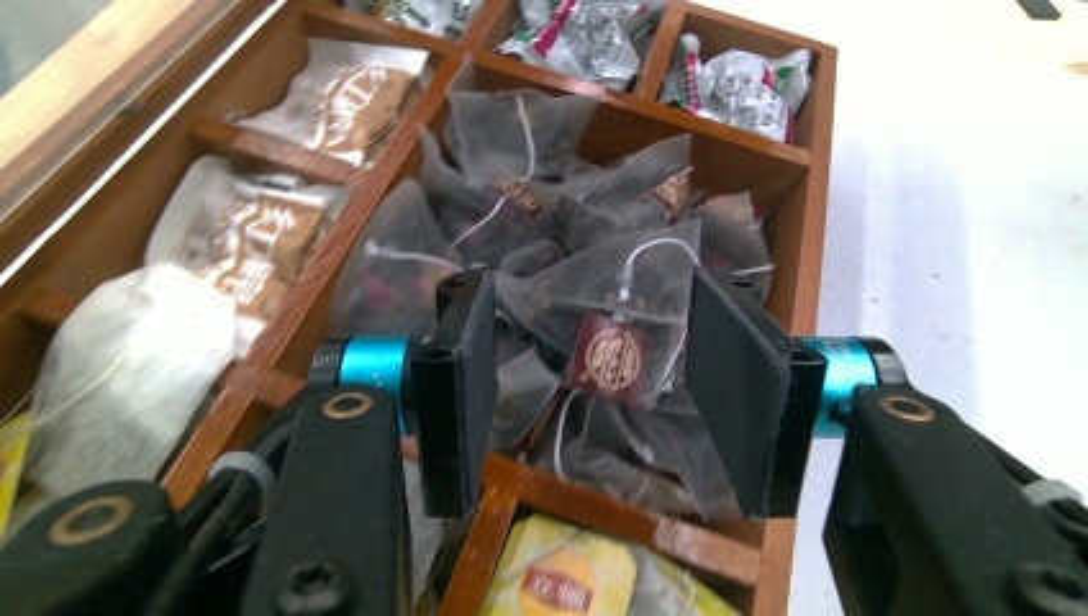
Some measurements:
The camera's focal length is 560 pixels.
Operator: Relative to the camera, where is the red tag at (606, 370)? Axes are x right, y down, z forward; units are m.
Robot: 0.016, 0.016, 0.143
